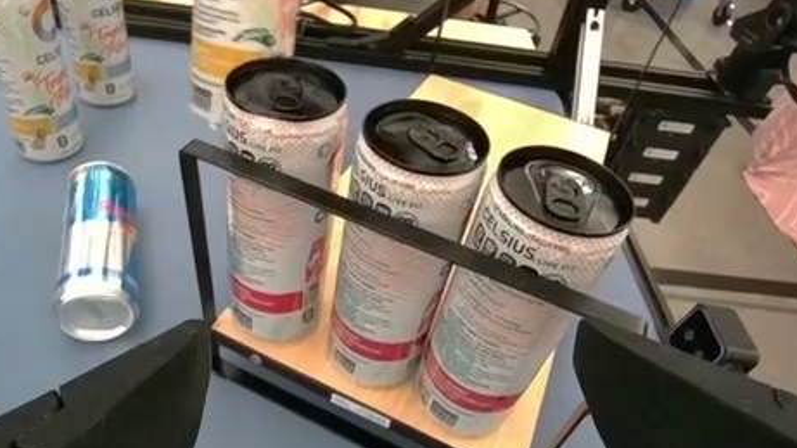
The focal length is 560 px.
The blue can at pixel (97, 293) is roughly 2 inches across.
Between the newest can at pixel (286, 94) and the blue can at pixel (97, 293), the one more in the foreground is the newest can.
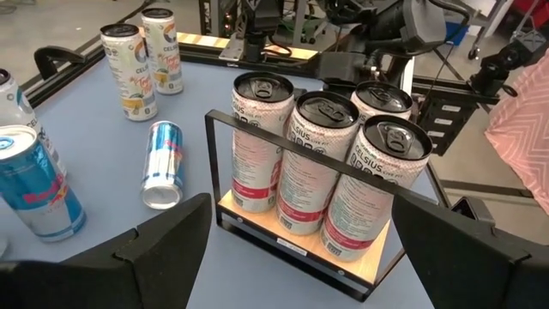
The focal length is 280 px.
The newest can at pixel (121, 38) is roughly 2 inches across.
